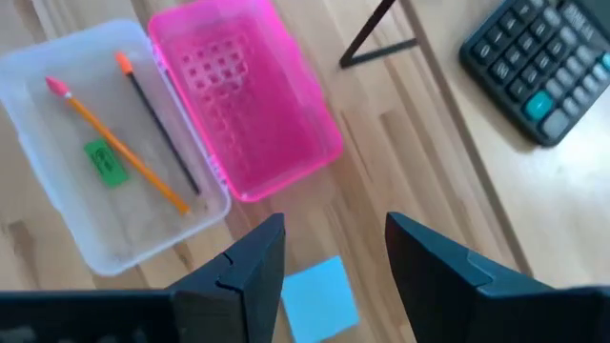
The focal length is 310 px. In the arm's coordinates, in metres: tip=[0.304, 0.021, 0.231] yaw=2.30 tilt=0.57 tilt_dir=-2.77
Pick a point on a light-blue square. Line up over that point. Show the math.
Light-blue square: at (319, 300)
Spot straight below the gripper: (270, 225)
Error right in the picture: about 0.057 m
Error up in the picture: about -0.083 m
Picture right, in the arm's axes = (cos(yaw), sin(yaw)) = (cos(2.30), sin(2.30)) = (-0.666, 0.746)
Picture up, in the arm's axes = (-sin(yaw), cos(yaw)) = (-0.746, -0.666)
Move = error right * picture right + error up * picture up = 0.057 * (-0.666, 0.746) + (-0.083) * (-0.746, -0.666) = (0.024, 0.098) m
Goal = tip + move = (0.304, 0.021) + (0.024, 0.098) = (0.328, 0.119) m
Distance to move = sqrt(0.024^2 + 0.098^2) = 0.101 m
Lined up before moving (within 0.02 m)? 0.101 >= 0.02, so no
